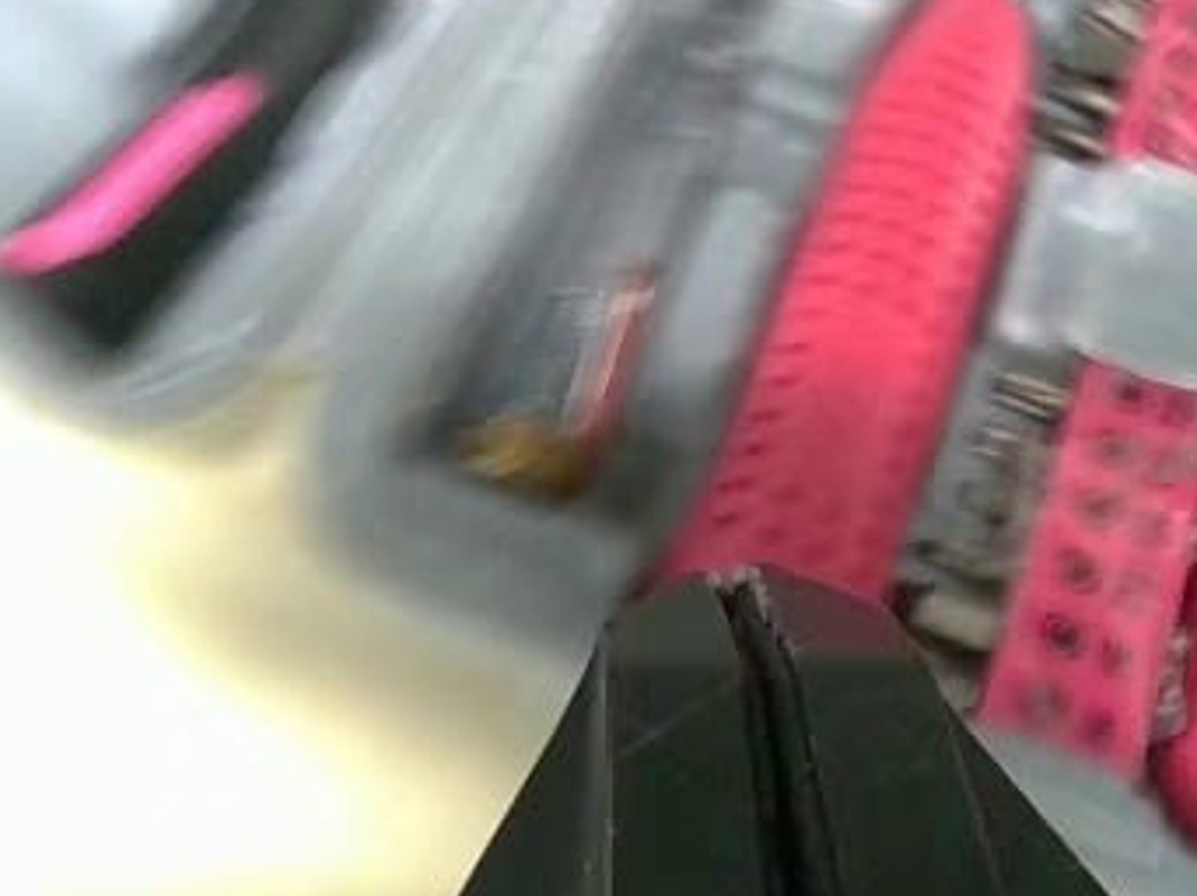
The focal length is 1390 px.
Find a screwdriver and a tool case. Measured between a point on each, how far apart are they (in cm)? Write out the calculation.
Screwdriver: at (890, 267), depth: about 15.0 cm
Tool case: at (400, 257), depth: about 15.0 cm
Gap across the image: about 5.3 cm
Depth gap = 15.0 - 15.0 = 0.0 cm
Straight-line distance = sqrt(gap across the image^2 + depth gap^2) = sqrt(5.3^2 + 0.0^2) = 5.3 cm
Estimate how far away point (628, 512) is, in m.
0.137
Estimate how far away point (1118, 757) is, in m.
0.125
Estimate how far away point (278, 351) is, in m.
0.139
